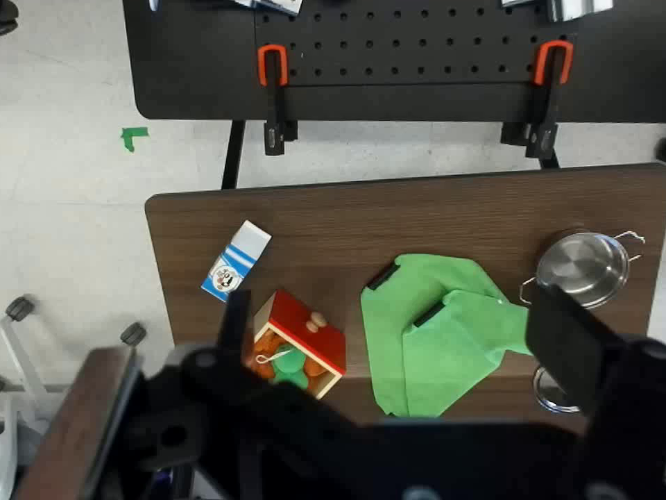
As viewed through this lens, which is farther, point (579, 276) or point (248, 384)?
point (579, 276)

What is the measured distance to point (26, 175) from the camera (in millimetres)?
1453

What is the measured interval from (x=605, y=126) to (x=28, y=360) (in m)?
1.805

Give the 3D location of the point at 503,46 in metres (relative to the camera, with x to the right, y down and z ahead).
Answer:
(0.179, -0.215, 0.548)

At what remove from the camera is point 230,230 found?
667 mm

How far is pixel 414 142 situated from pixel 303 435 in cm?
124.6

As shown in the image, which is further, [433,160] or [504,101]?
[433,160]

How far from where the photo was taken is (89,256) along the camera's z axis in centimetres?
154.3

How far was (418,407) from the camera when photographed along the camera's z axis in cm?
73.0

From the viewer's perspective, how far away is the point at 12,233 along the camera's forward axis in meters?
1.538

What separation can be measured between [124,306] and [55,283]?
0.768 ft

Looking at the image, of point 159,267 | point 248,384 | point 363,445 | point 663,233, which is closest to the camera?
point 363,445

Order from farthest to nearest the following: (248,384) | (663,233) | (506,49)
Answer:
1. (663,233)
2. (506,49)
3. (248,384)

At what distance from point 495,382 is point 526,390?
1.69 inches

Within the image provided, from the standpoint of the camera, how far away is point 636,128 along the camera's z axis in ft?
4.074

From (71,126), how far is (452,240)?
1.191 m

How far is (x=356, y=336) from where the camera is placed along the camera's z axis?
2.326 feet

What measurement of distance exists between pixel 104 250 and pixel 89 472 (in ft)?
5.236

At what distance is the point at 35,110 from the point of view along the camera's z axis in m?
1.374

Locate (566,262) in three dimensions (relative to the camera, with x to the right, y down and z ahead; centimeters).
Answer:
(28.4, 1.5, 63.7)

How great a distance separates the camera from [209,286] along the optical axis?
0.679 m

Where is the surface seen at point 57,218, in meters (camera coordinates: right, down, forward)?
(-0.833, -0.095, 1.500)

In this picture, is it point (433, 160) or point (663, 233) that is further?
point (433, 160)
